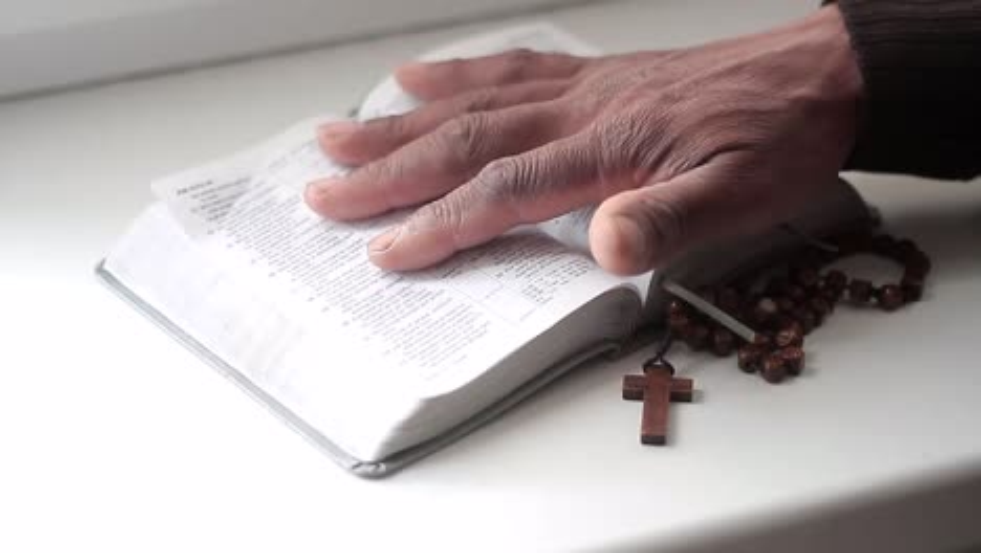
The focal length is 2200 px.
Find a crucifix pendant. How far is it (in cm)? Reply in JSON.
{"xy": [657, 399], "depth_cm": 67.5}
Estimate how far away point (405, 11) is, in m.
0.90
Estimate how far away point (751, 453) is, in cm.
65.6
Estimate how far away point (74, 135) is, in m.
0.84
